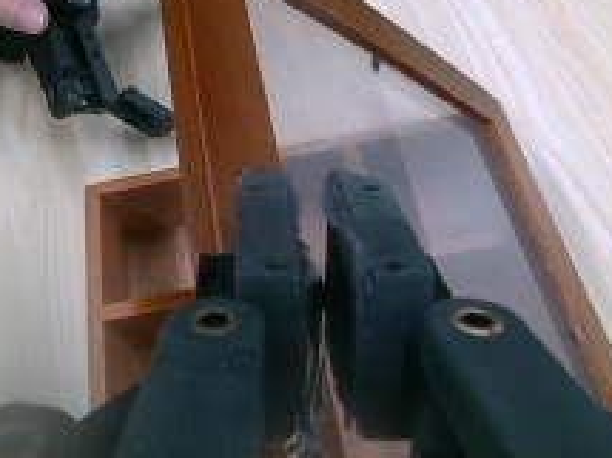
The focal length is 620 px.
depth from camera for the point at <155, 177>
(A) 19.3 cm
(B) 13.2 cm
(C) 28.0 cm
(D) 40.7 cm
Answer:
C
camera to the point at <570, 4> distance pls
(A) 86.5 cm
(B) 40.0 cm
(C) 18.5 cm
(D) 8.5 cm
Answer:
B
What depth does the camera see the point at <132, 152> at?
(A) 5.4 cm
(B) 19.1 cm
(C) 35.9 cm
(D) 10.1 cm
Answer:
C
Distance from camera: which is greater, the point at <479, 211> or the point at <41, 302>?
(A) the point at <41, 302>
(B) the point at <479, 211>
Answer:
A
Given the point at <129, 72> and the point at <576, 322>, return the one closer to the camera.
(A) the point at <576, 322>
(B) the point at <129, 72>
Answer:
A
